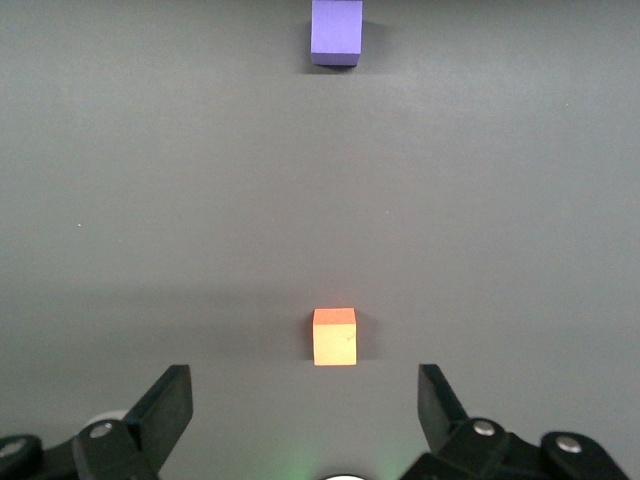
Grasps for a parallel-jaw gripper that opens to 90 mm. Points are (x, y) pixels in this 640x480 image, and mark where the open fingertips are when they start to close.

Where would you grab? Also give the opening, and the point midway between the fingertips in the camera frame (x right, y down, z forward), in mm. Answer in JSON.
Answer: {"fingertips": [[307, 335], [361, 334]], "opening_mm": 80, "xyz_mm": [18, 138, 571]}

